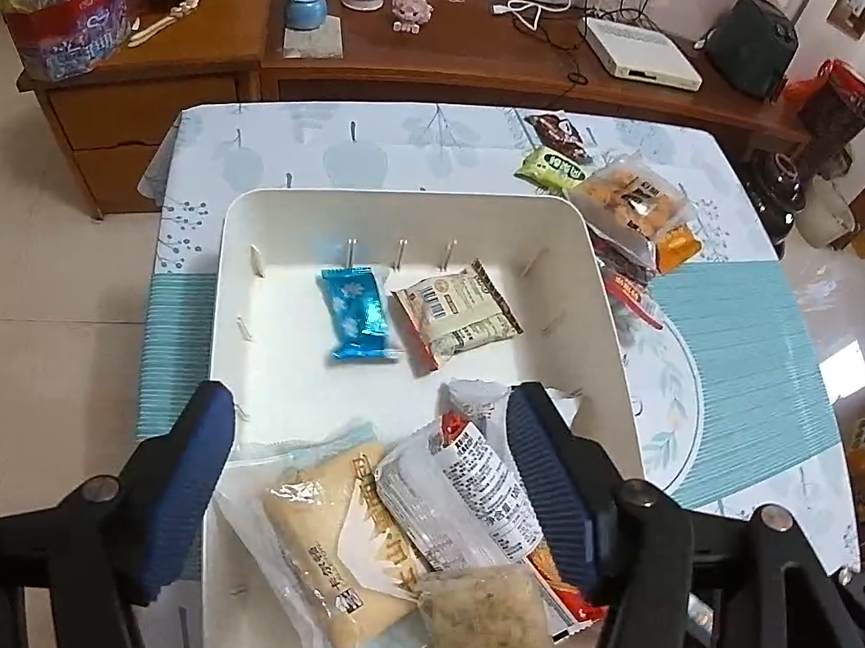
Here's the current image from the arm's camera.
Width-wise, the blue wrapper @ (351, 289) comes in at 4 cm.
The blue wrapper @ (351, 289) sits 37 cm from the camera.
